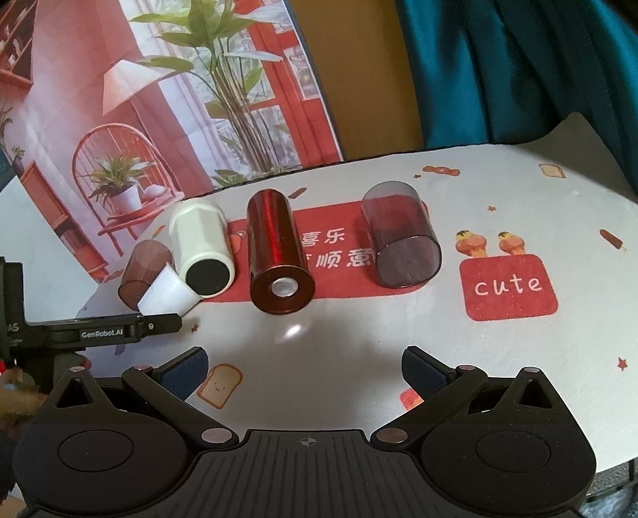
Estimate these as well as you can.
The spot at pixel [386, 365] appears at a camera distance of 23 centimetres.
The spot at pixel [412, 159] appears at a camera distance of 46 centimetres.
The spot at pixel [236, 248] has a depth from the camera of 43 centimetres.
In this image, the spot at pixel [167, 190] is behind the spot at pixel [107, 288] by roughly 35 centimetres.
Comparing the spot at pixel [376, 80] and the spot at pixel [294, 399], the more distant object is the spot at pixel [376, 80].
